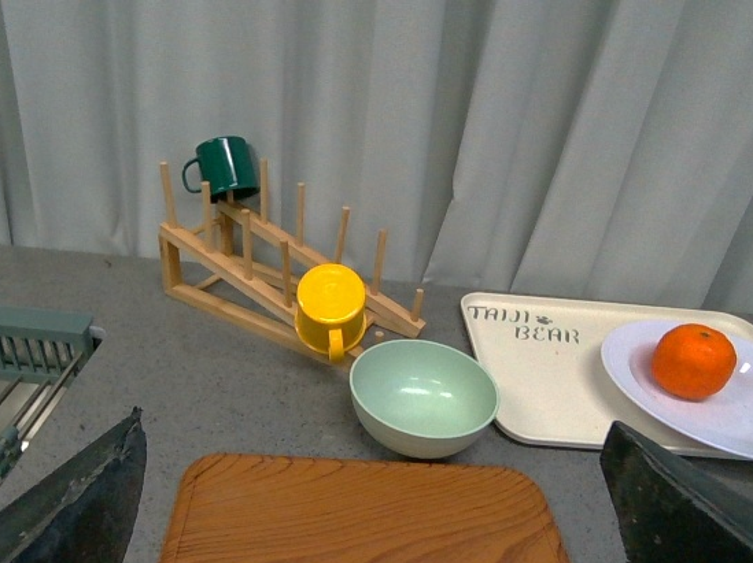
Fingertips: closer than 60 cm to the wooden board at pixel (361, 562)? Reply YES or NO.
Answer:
YES
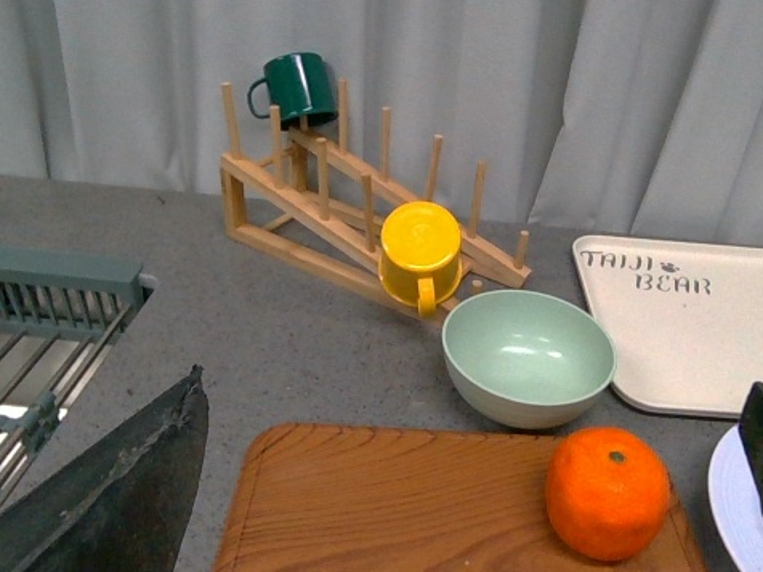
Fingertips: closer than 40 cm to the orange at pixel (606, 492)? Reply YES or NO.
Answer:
YES
